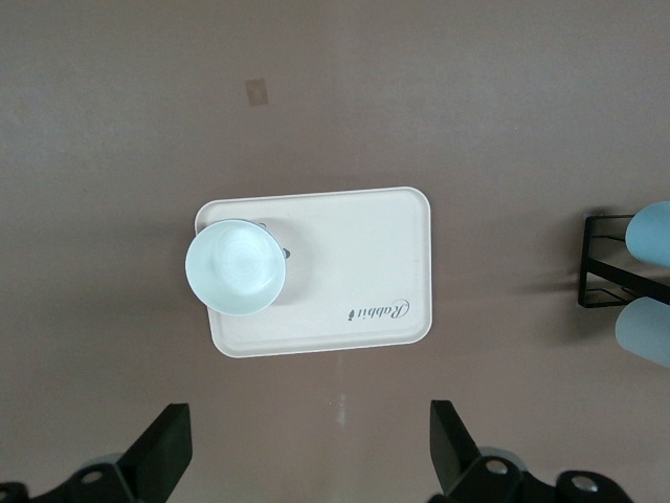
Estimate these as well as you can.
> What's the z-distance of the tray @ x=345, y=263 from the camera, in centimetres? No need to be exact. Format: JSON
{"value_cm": 55}
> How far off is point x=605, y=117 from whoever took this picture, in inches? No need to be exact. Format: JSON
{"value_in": 21}
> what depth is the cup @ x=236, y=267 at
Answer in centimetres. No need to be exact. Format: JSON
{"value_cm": 53}
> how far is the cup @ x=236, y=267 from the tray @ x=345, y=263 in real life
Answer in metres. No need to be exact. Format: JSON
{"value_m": 0.14}
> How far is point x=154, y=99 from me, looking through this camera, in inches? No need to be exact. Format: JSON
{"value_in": 19}
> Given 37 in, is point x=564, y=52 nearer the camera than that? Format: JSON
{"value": true}
